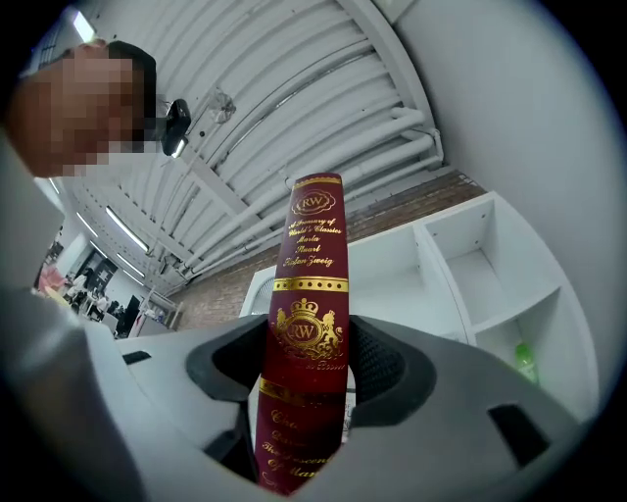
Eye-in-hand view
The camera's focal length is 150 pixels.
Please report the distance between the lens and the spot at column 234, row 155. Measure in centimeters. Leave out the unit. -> 118.5
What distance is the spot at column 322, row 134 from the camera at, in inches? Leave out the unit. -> 40.2
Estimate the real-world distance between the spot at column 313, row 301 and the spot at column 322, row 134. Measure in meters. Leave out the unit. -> 1.325
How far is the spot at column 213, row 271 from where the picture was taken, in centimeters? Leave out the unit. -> 220.6
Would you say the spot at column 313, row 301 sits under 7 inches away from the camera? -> Yes
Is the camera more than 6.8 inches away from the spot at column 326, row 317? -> No
